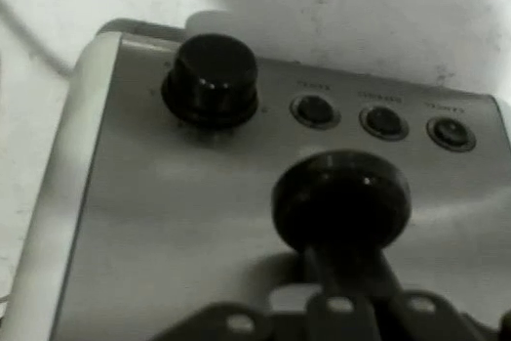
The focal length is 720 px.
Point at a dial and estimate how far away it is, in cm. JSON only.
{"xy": [213, 80], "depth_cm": 20.6}
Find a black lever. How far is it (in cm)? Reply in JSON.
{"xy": [341, 196], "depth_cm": 16.3}
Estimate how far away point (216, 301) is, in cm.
17.9
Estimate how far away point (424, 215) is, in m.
0.206
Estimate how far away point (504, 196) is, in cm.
21.5
